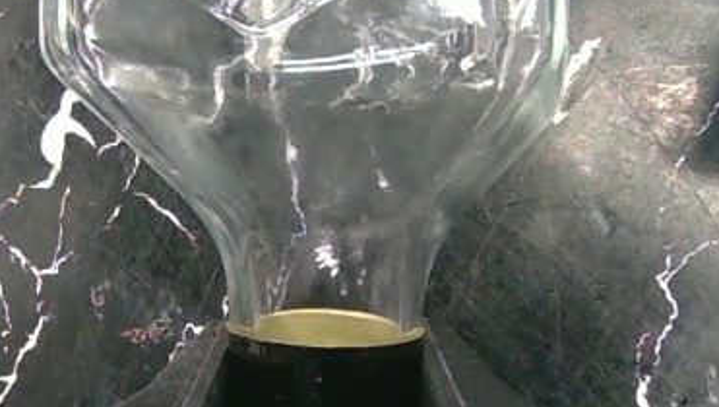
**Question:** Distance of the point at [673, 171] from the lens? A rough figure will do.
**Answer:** 14 cm.

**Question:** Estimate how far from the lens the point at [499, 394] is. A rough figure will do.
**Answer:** 11 cm.

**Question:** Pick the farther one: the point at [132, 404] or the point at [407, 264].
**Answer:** The point at [407, 264].

